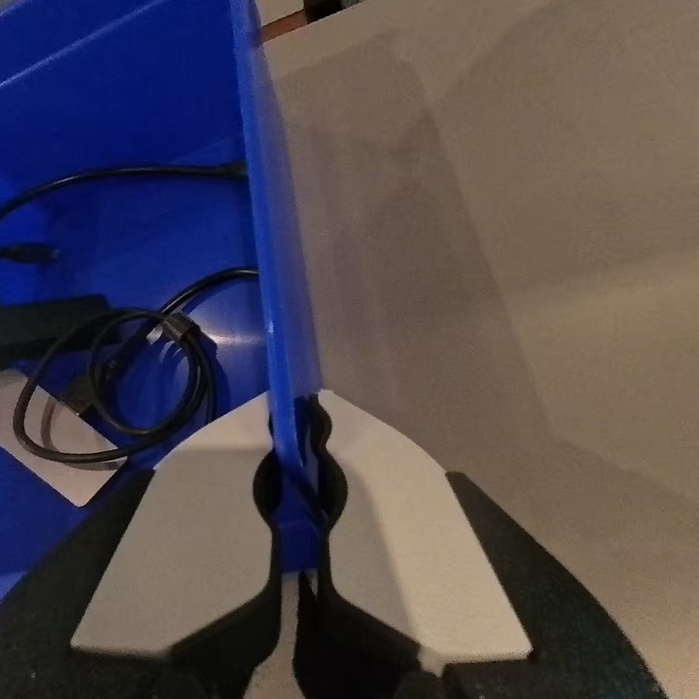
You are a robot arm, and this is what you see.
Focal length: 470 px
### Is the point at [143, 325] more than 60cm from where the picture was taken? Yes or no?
no

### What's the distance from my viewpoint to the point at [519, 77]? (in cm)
approximately 28.5cm

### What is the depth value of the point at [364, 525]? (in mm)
approximately 80mm

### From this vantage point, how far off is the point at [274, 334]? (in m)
approximately 0.114m

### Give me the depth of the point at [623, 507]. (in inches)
approximately 6.5in

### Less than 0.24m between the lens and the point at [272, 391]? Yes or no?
yes

